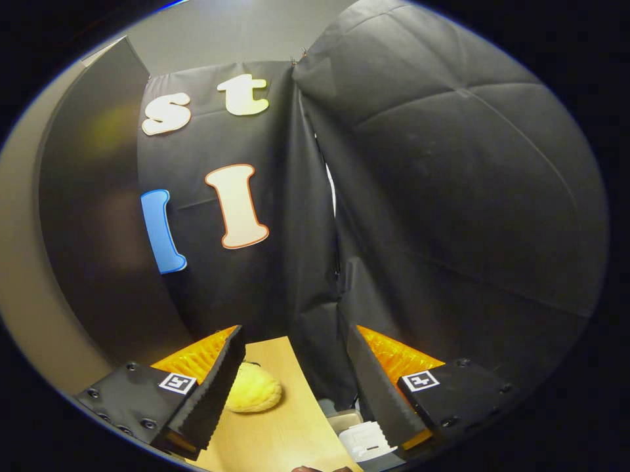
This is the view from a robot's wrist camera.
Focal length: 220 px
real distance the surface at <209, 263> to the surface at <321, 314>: 46.8 centimetres
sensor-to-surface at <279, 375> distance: 46.5 centimetres
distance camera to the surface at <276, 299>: 75.1 centimetres
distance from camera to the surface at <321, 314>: 77.3 centimetres
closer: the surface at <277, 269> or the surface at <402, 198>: the surface at <402, 198>
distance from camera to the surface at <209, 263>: 62.3 centimetres
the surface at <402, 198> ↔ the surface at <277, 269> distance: 50.4 centimetres
